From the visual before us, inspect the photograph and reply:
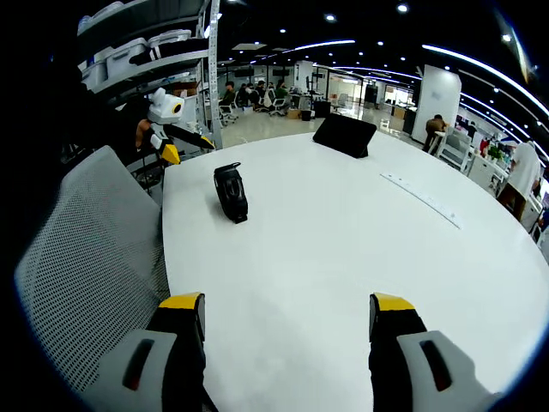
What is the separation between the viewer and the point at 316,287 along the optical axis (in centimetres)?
22.8

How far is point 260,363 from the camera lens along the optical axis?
0.487ft

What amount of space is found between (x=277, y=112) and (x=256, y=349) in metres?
5.397

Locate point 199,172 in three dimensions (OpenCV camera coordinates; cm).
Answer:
(-24.5, -11.3, 49.6)

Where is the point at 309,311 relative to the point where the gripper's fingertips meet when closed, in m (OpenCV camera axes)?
(0.031, 0.064, 0.077)

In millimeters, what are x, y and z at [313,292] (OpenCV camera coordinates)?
(42, 108, 223)

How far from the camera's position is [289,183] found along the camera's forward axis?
1.436ft

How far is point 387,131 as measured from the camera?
4.034 meters

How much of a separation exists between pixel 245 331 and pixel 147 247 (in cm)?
22.3

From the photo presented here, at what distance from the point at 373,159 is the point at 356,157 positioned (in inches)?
3.00

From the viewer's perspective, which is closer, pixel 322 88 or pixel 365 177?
pixel 365 177

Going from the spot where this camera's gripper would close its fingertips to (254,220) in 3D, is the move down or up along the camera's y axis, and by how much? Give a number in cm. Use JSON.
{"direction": "up", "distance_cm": 4.5}

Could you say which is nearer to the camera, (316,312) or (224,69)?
(316,312)

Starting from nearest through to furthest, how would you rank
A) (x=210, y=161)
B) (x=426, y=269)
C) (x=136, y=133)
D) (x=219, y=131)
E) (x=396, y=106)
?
(x=426, y=269) → (x=136, y=133) → (x=210, y=161) → (x=219, y=131) → (x=396, y=106)

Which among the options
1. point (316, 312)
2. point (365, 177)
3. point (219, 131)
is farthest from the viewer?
point (219, 131)

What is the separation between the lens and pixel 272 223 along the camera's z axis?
32.8 cm

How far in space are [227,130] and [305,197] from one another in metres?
4.033

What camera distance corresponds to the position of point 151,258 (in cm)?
24.9

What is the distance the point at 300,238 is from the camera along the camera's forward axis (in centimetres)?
30.1

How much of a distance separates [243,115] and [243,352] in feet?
18.861

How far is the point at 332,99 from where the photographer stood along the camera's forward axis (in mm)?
5001

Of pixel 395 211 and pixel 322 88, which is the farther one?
pixel 322 88

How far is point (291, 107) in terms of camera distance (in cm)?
458.4

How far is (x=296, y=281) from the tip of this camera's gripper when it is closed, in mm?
119

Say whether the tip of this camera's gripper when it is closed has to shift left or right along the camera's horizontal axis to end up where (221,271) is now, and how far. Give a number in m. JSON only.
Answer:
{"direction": "left", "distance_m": 0.092}

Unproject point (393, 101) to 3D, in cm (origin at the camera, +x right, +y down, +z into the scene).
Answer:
(382.2, -374.0, 452.8)

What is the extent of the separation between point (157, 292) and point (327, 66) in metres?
7.300
